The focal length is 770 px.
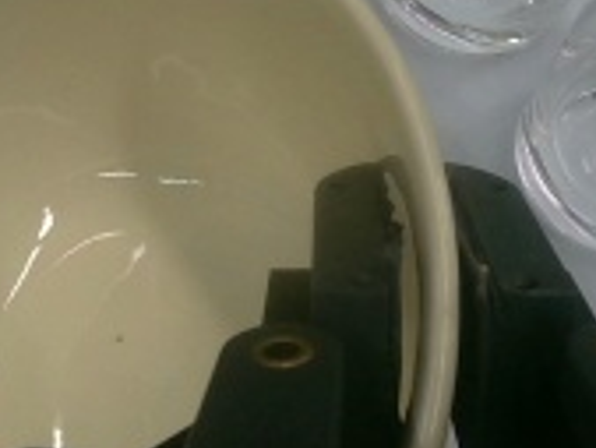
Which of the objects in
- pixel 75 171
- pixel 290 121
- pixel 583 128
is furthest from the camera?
pixel 583 128

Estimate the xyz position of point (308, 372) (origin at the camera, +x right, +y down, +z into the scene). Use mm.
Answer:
(1, 13, 67)

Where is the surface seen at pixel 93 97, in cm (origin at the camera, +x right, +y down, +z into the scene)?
(-4.0, -2.5, 15.3)

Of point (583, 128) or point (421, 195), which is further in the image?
point (583, 128)

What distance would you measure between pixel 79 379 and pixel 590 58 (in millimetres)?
130

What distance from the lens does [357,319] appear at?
7.6cm

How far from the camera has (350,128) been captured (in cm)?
11.0

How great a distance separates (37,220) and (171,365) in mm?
42

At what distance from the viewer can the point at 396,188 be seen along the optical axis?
91 millimetres

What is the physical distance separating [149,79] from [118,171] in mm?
26

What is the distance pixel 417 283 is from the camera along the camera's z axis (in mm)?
82

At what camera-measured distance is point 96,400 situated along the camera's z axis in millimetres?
160

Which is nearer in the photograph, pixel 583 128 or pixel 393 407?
pixel 393 407

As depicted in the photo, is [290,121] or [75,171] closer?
[290,121]

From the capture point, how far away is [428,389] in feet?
0.245

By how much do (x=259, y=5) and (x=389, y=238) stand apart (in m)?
0.049

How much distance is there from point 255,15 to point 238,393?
0.230 feet

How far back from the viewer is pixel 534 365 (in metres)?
0.074

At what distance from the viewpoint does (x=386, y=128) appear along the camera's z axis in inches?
3.69

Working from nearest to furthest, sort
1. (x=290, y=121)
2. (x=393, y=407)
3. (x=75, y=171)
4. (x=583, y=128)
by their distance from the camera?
(x=393, y=407) → (x=290, y=121) → (x=75, y=171) → (x=583, y=128)

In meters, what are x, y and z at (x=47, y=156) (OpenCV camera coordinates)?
(-0.052, -0.014, 0.161)

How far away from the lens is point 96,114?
15.7 centimetres

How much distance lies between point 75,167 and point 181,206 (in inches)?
0.94
